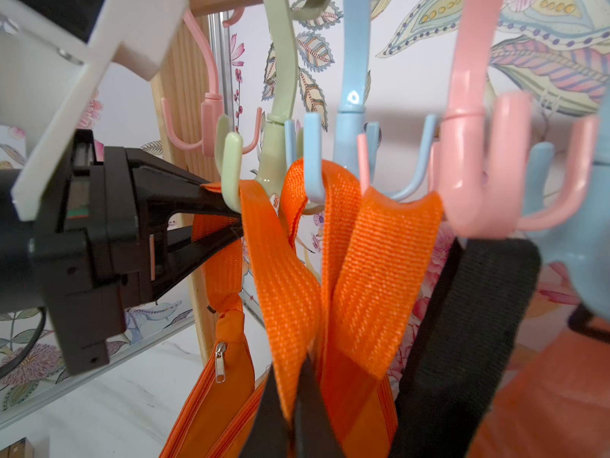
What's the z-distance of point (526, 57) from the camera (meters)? I'd estimate 0.239 m.
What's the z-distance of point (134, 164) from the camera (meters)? I'd estimate 0.123 m.
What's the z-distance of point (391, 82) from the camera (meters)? I'd estimate 0.323 m.
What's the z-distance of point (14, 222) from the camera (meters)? I'd estimate 0.081 m.
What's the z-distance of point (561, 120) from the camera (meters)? I'd estimate 0.236 m.
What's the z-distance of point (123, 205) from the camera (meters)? I'd estimate 0.091 m.
